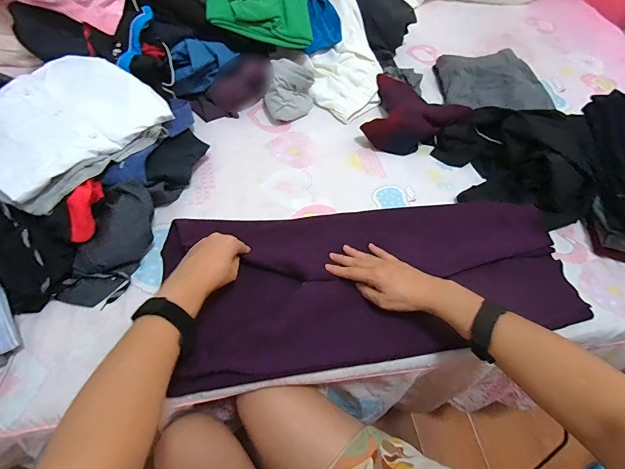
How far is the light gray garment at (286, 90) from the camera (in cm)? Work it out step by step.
Opposite edges: (286, 58), (286, 121)
Real span ≈ 13.2 cm
Span in the image = 121 - 58 = 63 px
Focal length ≈ 350 px
Distance = focal length · real span / span in the image = 350 · 13.2 / 63 = 73.3 cm
